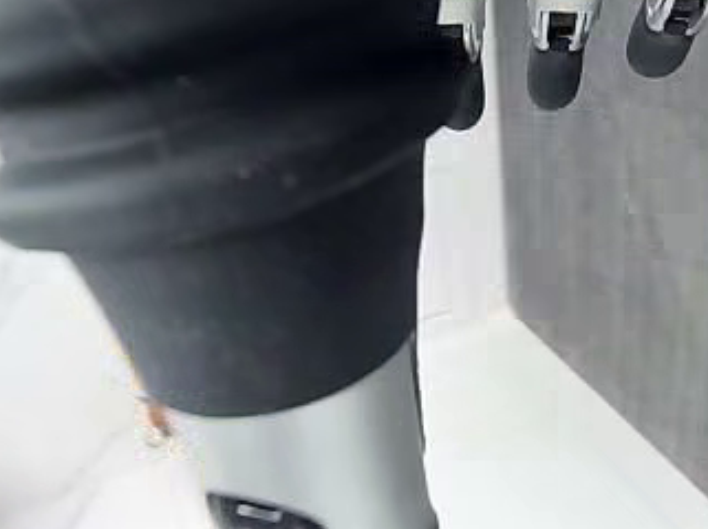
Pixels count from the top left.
Compute the norm of the vector from the point at x=508, y=186 to the point at x=662, y=100. [inches]
20.3 inches
Depth of the point at x=671, y=124 from the viewer? [inches]
33.5 inches
How far does the camera sit from the point at x=508, y=186? [inches]
53.3 inches
